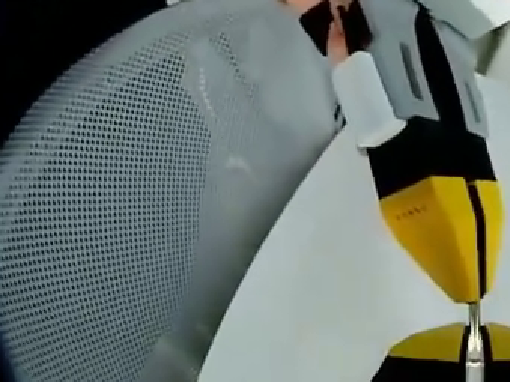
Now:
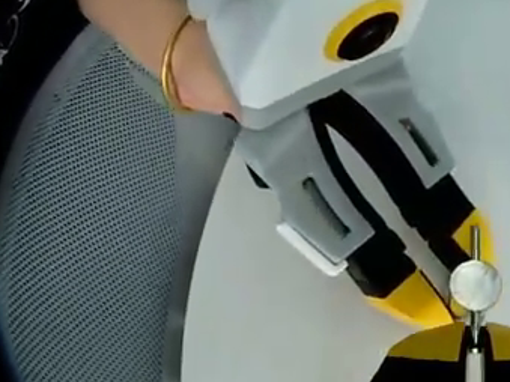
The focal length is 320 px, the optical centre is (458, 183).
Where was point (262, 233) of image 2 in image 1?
[303, 326]
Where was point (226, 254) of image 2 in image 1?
[259, 332]
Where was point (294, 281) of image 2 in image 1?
[331, 381]
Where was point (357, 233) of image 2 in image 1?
moved
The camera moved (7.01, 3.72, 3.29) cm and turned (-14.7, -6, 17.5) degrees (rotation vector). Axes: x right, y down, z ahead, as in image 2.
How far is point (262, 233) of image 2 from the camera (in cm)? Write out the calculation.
In image 1: (303, 326)
Lens distortion: too large to triangulate
Depth ≈ 17.8 cm
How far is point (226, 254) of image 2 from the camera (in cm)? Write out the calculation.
In image 1: (259, 332)
Lens distortion: too large to triangulate
Depth ≈ 16.7 cm
